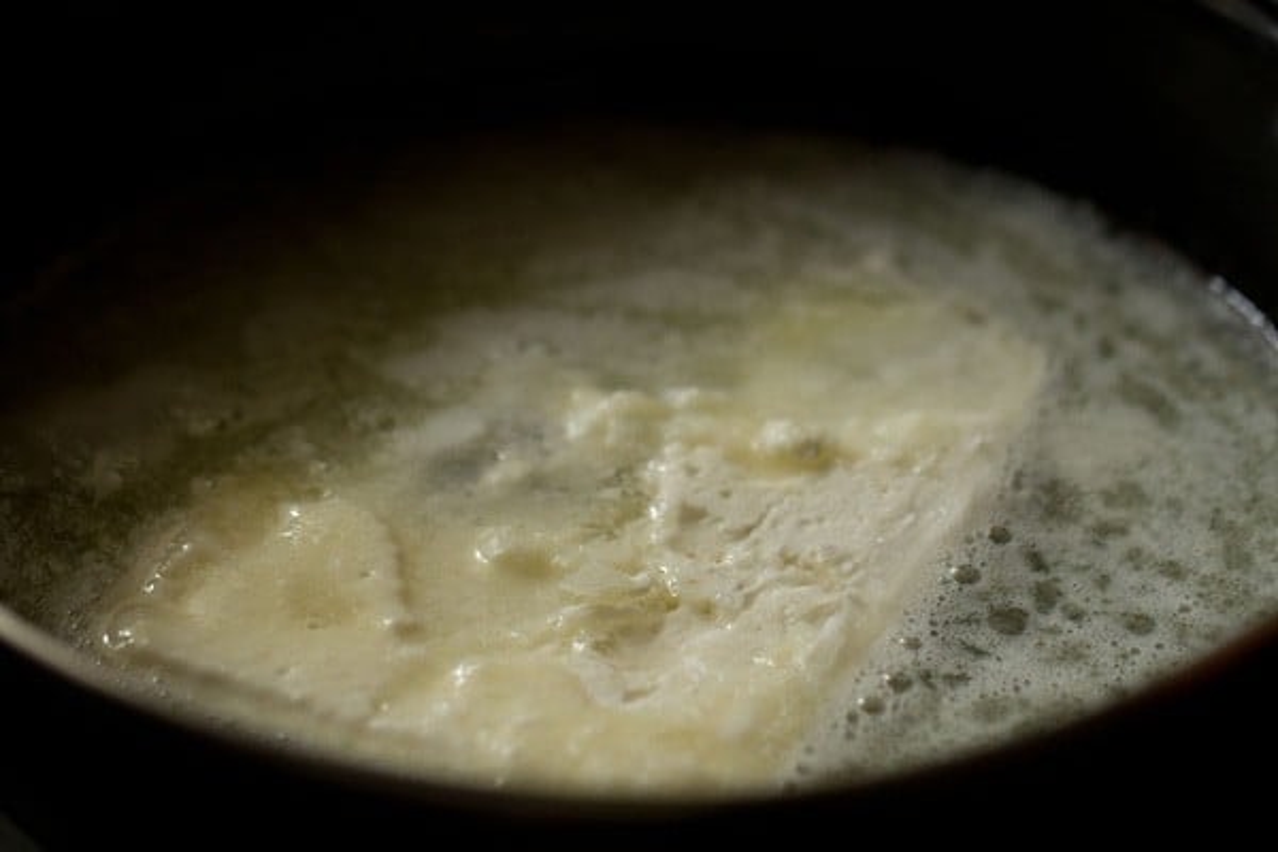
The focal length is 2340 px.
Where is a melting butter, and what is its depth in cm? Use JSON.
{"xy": [608, 537], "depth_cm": 26.1}
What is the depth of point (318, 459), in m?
0.272
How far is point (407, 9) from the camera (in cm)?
32.6
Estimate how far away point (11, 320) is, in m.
0.301
